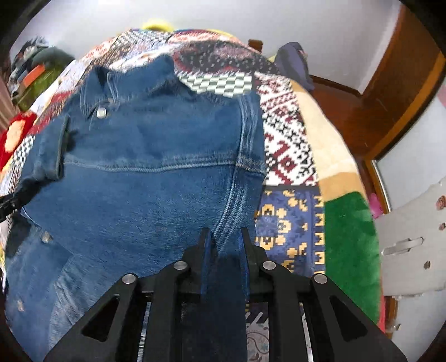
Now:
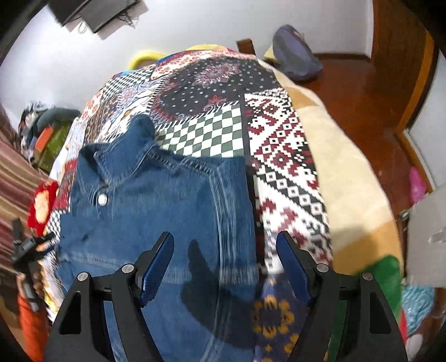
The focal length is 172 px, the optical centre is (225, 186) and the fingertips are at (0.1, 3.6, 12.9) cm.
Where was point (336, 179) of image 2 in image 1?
[319, 137]
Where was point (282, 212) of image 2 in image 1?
[278, 143]
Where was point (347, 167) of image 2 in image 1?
[327, 133]
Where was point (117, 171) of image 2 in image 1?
[128, 91]
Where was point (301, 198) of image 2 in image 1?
[293, 138]
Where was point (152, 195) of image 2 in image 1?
[161, 113]
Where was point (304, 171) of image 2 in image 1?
[296, 123]
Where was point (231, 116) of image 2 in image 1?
[243, 80]
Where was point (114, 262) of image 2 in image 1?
[100, 164]
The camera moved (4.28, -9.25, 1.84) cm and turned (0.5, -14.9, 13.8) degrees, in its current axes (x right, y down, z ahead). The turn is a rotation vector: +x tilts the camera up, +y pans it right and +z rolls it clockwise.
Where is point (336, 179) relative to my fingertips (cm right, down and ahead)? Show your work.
In image 1: (319, 137)
Lens distortion: too large to triangulate
Estimated depth ≈ 14.2 cm
Right of the camera ≈ 10.9 cm
Down from the camera ≈ -0.6 cm
From the fingertips = (right, down, depth) - fingertips = (10.9, -0.6, 14.2) - (0.1, 3.6, 12.9) = (10.8, -4.2, 1.3) cm
Between the fingers? no
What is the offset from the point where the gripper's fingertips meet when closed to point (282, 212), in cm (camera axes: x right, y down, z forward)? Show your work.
In image 1: (278, 143)
Lens distortion: too large to triangulate
Estimated depth ≈ 15.0 cm
Right of the camera ≈ 5.2 cm
Down from the camera ≈ 2.4 cm
From the fingertips = (right, down, depth) - fingertips = (5.2, 2.4, 15.0) - (0.1, 3.6, 12.9) = (5.1, -1.2, 2.1) cm
Between the fingers? no
